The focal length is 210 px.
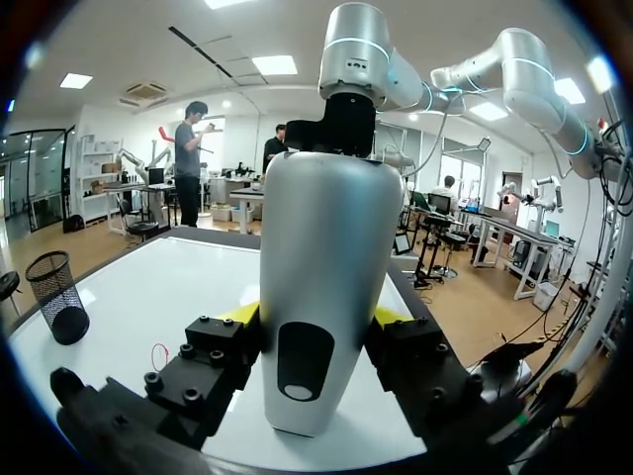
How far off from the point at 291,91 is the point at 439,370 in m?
4.341

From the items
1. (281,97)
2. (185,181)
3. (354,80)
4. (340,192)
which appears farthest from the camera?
(281,97)

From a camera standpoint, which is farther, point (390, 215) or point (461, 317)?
point (461, 317)

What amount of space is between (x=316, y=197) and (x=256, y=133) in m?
5.489

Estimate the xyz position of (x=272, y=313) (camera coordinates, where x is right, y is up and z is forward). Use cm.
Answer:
(-1.8, -3.5, 8.2)

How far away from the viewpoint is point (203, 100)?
11.074 feet

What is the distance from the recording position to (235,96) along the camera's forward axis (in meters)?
3.466

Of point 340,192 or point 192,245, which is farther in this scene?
point 192,245

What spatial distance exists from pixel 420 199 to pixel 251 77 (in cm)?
331.2

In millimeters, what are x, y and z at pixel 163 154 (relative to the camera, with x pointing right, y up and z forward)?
(-2693, 1344, 2788)

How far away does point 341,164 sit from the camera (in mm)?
68

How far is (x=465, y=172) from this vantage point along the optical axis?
15.275 feet

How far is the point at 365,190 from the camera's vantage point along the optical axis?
0.225ft

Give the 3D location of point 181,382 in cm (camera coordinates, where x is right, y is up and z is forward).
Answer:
(-4.5, -5.1, 4.5)

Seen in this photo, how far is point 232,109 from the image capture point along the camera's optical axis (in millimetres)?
4225

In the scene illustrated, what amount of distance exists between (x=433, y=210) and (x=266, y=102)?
403.2 centimetres

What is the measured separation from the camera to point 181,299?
0.252 metres

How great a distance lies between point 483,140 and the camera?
2.756 metres

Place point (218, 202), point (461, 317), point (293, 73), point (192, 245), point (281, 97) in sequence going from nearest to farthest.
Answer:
1. point (192, 245)
2. point (461, 317)
3. point (293, 73)
4. point (281, 97)
5. point (218, 202)

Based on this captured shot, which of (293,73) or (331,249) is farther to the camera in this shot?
(293,73)

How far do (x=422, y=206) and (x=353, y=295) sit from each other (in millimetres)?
2264

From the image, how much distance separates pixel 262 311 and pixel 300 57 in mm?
3241

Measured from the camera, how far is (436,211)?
95.28 inches
